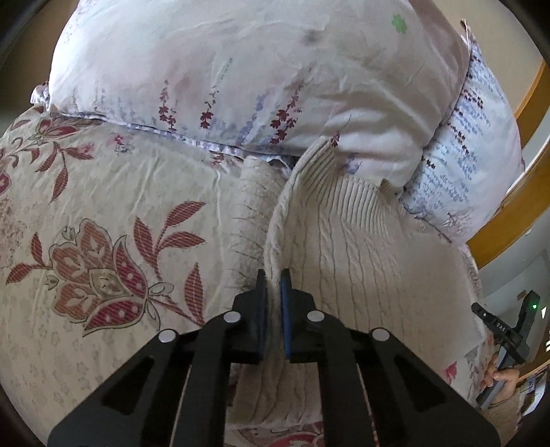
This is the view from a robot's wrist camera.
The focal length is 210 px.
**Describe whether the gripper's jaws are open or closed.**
The gripper's jaws appear to be closed.

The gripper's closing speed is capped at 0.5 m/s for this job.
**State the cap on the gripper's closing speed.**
The gripper's closing speed is capped at 0.5 m/s.

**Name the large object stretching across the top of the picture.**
a pillow

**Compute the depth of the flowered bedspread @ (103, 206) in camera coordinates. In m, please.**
0.118 m.

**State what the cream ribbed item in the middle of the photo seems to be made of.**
knitted fabric

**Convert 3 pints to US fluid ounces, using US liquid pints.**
48 fluid ounces

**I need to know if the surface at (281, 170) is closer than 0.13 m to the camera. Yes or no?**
No.

